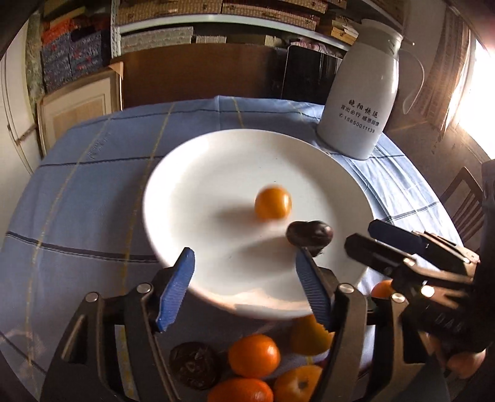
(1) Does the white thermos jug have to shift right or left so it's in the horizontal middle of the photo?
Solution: left
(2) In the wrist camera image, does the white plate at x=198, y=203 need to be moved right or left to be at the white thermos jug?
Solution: right
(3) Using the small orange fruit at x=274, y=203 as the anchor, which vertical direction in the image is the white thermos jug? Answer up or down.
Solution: up
